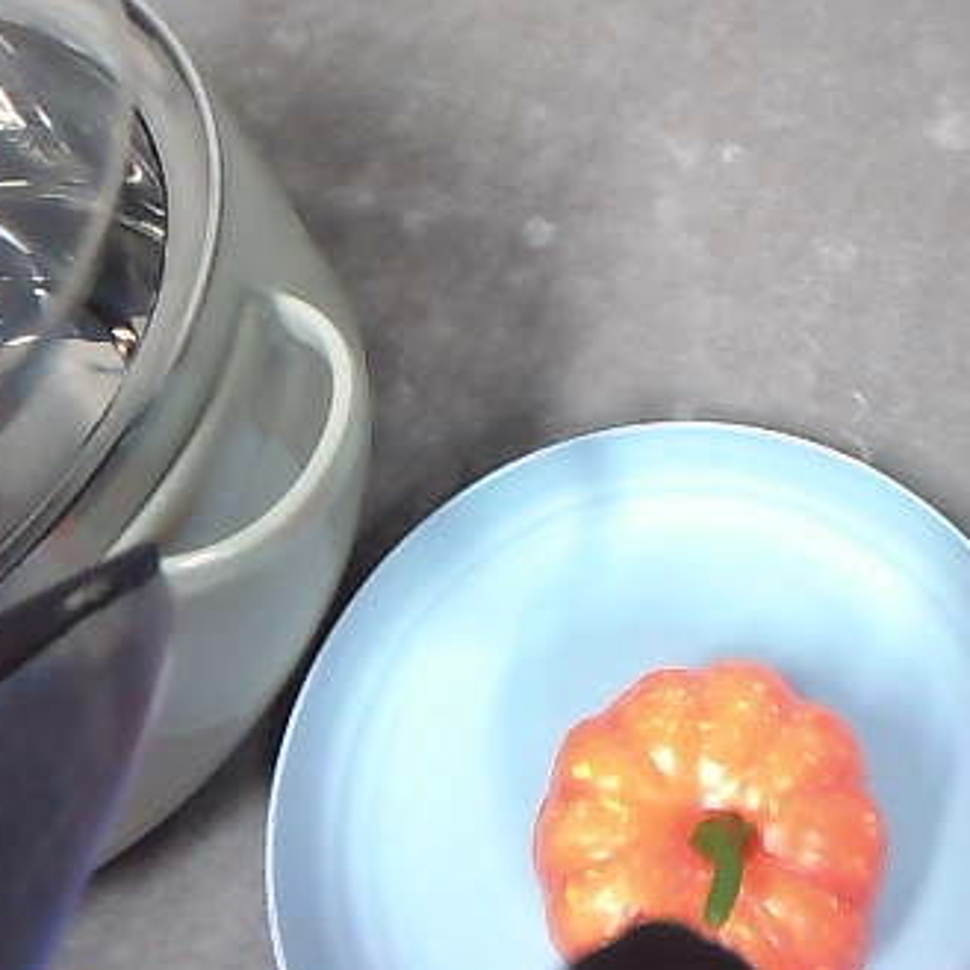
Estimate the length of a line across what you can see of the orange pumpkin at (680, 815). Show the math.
Real size: about 7.4 cm
Endpoints: (551, 776), (878, 875)
Size in the image = sqrt((878 - 551)^2 + (875 - 776)^2) = 342 px
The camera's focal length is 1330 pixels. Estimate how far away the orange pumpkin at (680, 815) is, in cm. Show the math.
Distance = focal length * real size / size in the image = 1330 * 7.4 / 342 = 28.8 cm
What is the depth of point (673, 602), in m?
0.373
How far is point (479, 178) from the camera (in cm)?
46.6
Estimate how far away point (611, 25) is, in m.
0.500
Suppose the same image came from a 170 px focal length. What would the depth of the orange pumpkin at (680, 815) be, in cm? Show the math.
Distance = focal length * real size / size in the image = 170 * 7.4 / 342 = 3.7 cm
